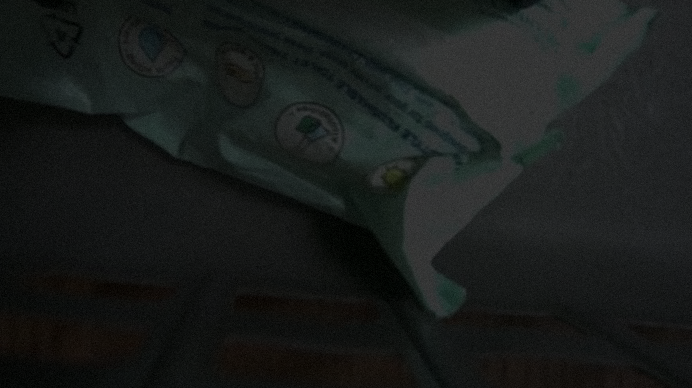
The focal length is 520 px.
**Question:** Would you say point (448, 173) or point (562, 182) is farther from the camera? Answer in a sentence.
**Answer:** In terms of distance to the camera, between point (448, 173) and point (562, 182) the larger belongs to point (562, 182).

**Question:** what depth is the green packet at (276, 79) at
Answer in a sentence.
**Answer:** From the viewpoint of this photo, the green packet at (276, 79) is 8.9 cm away.

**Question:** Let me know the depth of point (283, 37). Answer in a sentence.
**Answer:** The scene depth at point (283, 37) is 8.7 cm.

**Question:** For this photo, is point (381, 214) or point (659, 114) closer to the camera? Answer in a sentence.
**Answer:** In the depth comparison of point (381, 214) and point (659, 114), the closer one is point (381, 214).

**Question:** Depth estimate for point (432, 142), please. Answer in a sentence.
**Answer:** The distance between the camera and point (432, 142) comes out to 9.4 cm.

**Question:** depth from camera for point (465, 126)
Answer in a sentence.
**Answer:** Measured from the camera, point (465, 126) is 9.4 cm away.

